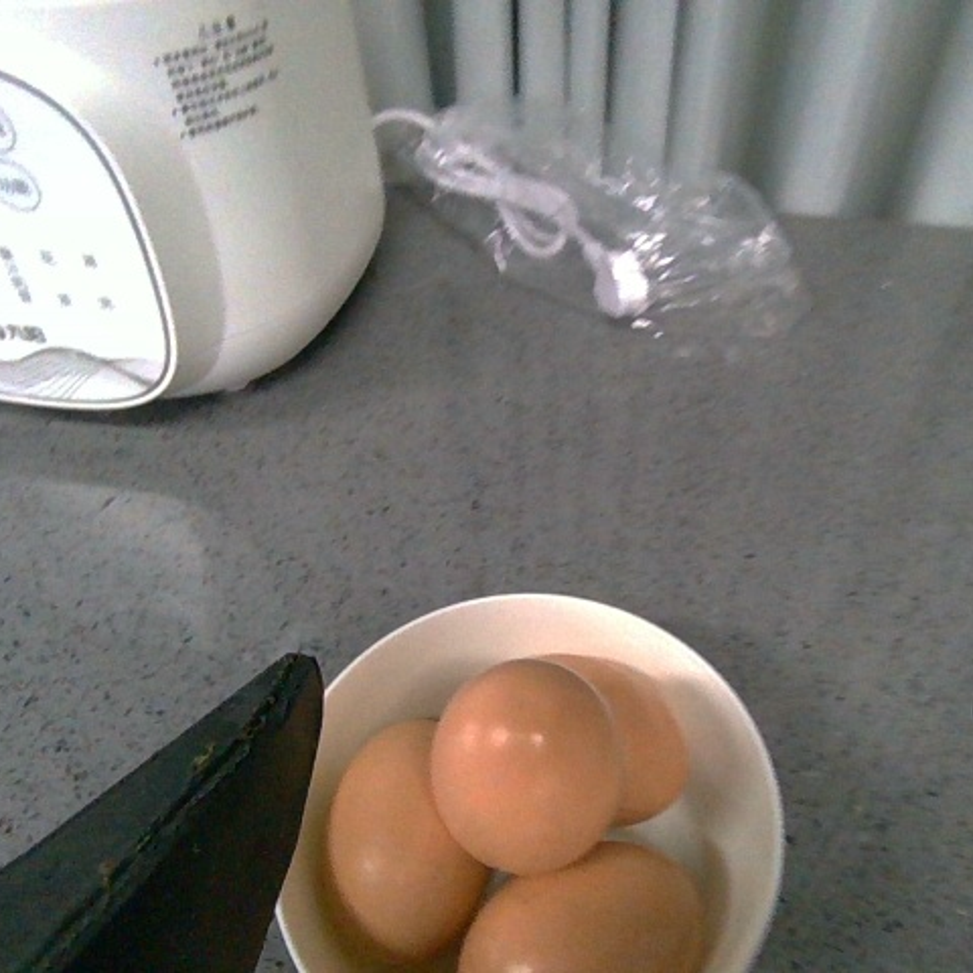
Looking through the wrist camera, the vertical separation between the gripper's forward line and the smooth orange-brown egg near x=524, y=765 is 56 mm down.
Lining up the fingers on the round white bowl near x=751, y=791 means moving them 36 mm right and 89 mm down.
The remaining forward travel before the fingers are even with the round white bowl near x=751, y=791 is 56 mm.
The smooth orange-brown egg near x=524, y=765 lies ahead of the gripper tips, along the gripper axis, by 36 mm.
The off-center distance of the smooth orange-brown egg near x=524, y=765 from the gripper centerline is 17 mm left.
